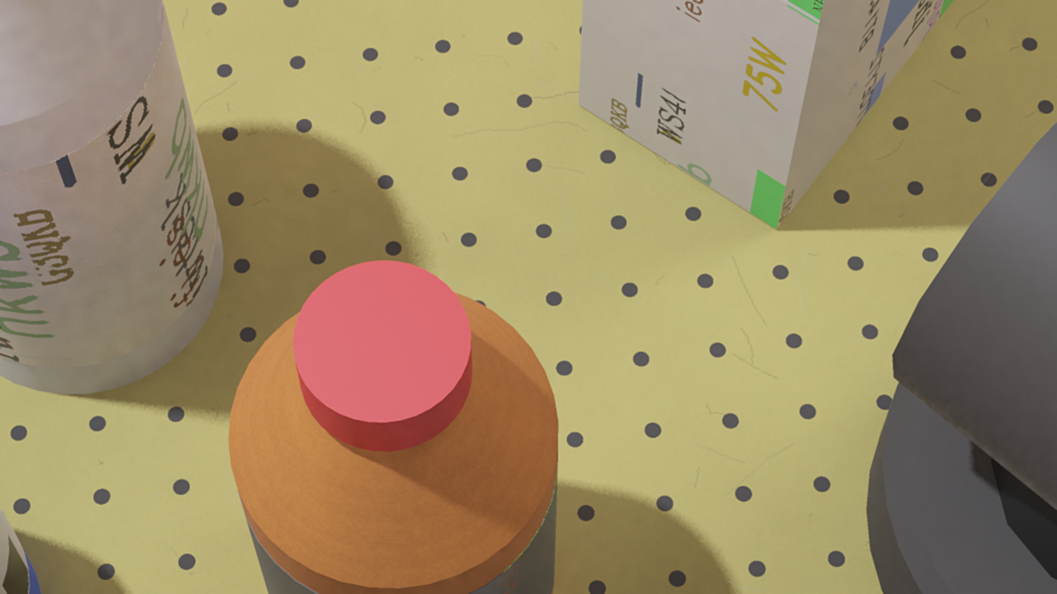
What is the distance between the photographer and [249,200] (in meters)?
0.569

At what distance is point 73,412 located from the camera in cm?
54.6

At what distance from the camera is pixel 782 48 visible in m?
0.500

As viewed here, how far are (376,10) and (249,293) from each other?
0.081 metres

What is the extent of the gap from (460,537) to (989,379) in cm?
9.9

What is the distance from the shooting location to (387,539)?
1.401ft

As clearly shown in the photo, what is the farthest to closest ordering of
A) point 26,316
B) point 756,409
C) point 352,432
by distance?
point 756,409
point 26,316
point 352,432

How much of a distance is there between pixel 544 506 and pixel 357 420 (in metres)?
0.056

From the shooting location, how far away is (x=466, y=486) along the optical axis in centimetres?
42.6

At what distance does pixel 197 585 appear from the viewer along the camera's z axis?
0.529 meters

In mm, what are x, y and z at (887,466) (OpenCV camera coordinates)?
(75, 35, 506)

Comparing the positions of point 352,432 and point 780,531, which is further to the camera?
point 780,531

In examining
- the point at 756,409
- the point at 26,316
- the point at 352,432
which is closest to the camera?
the point at 352,432

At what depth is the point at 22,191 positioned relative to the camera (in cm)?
46.1

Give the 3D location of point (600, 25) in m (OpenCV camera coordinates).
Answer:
(0.016, -0.061, 0.542)

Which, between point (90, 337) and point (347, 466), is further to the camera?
point (90, 337)

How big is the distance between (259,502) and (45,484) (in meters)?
0.118

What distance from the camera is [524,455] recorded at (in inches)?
17.14

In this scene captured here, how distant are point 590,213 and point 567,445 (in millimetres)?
59

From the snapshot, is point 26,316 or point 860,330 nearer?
point 26,316

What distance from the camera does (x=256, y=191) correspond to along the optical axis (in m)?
0.570

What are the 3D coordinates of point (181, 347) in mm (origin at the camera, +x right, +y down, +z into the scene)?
(-79, 12, 551)

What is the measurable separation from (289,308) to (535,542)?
125 mm
